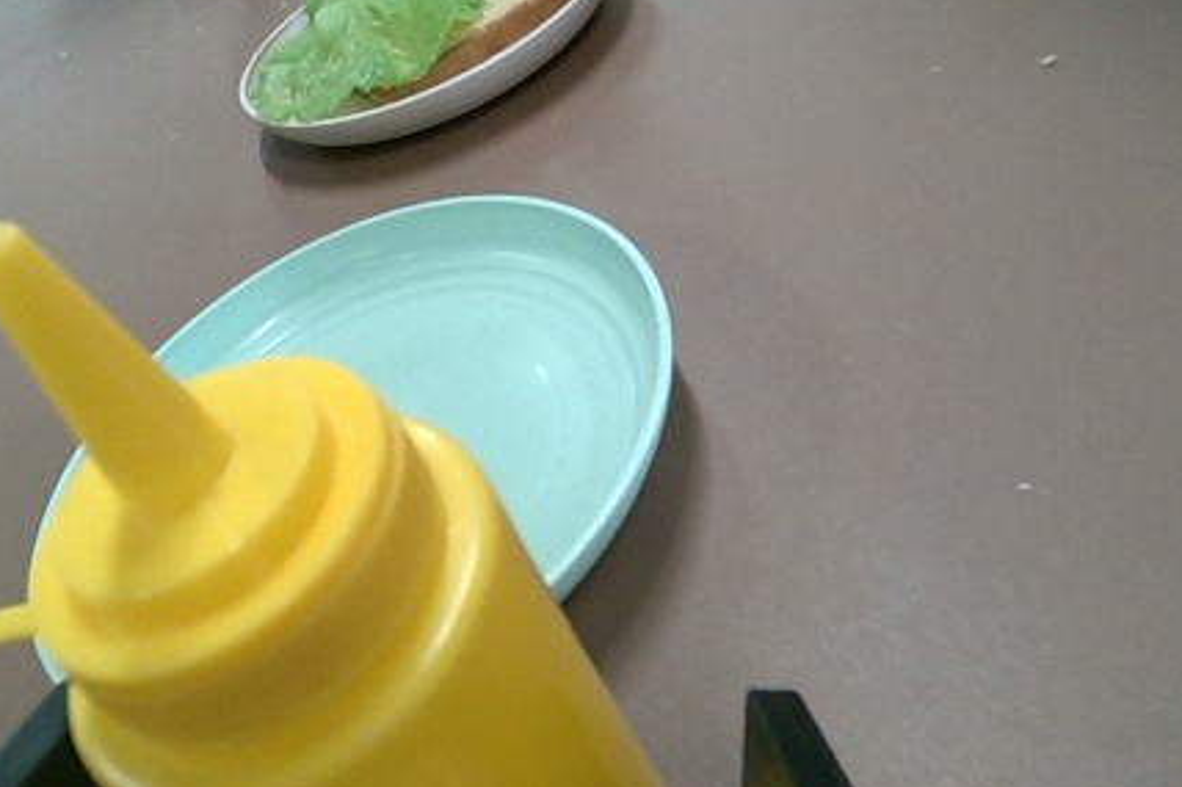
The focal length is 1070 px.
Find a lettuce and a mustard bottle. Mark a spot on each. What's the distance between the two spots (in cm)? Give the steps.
Lettuce: pixel (385, 6), depth ≈ 48.1 cm
Mustard bottle: pixel (335, 683), depth ≈ 8.8 cm
Offset in the image plane ≈ 17.7 cm
Depth offset = 48.1 - 8.8 = 39.3 cm
Straight-line distance = √(offset in the image plane² + depth offset²) = √(17.7² + 39.3²) = 43.1 cm
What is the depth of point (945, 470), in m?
0.247
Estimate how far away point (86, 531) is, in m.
0.095
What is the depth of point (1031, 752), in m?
0.196
